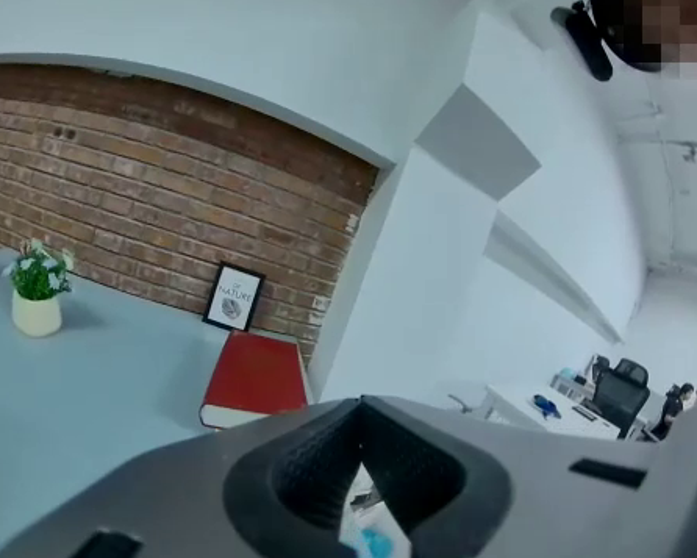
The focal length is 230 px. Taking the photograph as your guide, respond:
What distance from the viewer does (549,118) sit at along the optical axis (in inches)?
22.72

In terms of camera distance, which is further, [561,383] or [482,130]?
[561,383]

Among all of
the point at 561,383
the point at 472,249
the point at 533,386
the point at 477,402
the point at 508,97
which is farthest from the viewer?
the point at 561,383

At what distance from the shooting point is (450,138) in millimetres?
597

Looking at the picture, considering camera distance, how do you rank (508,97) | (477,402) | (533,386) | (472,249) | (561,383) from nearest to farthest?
(508,97) → (472,249) → (533,386) → (477,402) → (561,383)

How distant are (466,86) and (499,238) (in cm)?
85.9

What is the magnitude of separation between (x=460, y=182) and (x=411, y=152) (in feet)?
0.667

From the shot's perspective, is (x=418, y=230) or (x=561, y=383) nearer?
(x=418, y=230)

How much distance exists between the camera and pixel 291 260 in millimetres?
793

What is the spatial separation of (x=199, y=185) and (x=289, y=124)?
34.0cm

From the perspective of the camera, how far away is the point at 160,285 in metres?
0.665

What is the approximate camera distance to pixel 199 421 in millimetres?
352

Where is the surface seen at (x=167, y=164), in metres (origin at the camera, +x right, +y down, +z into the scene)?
(-0.566, -0.356, 0.594)

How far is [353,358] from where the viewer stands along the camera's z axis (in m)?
0.721

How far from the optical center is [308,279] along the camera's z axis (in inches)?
32.53

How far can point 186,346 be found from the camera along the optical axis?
543 millimetres

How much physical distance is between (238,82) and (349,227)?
1.868 ft

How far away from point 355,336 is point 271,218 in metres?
0.468

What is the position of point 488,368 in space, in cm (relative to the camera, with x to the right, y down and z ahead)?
(90.8, 58.4, 133.5)

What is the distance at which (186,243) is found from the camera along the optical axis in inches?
26.34

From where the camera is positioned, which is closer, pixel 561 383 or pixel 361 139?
pixel 361 139

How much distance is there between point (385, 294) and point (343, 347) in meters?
0.208

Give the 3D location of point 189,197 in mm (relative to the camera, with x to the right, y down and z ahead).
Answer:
(-499, -254, 642)
